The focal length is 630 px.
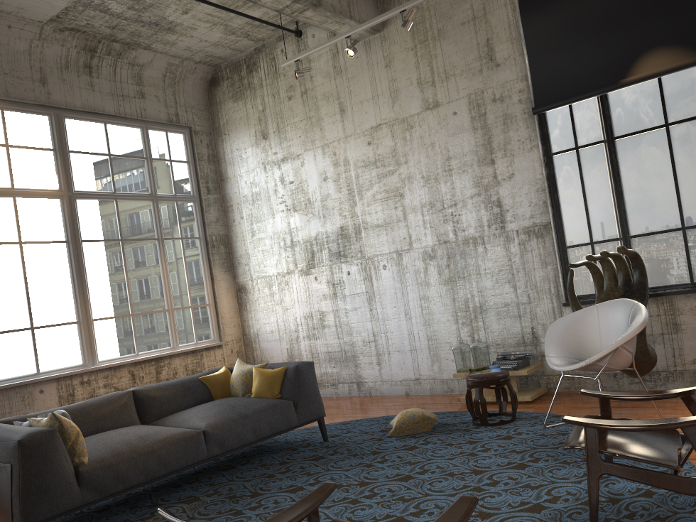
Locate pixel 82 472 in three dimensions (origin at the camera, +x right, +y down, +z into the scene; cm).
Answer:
(-183, 146, 430)

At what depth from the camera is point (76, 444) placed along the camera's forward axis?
441 cm

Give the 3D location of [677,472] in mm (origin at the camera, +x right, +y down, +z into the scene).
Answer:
(1699, 1092, 3211)

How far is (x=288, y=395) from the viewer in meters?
5.97

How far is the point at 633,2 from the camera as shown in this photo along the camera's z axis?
6.28 metres

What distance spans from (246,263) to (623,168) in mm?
5630

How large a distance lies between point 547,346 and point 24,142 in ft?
21.6

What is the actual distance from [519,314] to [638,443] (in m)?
3.53

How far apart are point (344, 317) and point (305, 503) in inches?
237

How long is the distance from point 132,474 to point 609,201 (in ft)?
17.2

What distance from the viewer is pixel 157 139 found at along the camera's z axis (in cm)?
940

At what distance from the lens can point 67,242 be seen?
317 inches

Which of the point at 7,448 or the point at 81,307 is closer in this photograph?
the point at 7,448

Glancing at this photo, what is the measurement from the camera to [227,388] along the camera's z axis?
6.24m

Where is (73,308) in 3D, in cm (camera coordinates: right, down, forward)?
(-348, 60, 798)

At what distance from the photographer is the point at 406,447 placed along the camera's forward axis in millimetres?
5529

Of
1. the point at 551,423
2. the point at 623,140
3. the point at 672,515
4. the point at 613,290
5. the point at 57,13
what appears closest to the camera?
the point at 672,515

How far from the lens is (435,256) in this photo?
7.80 metres

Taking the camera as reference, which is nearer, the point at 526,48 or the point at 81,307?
the point at 526,48

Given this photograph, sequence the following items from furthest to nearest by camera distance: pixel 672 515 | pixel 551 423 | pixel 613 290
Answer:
1. pixel 613 290
2. pixel 551 423
3. pixel 672 515

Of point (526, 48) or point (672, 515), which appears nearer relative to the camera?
point (672, 515)

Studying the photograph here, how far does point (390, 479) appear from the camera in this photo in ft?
15.3

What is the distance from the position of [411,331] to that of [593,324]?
2876 mm
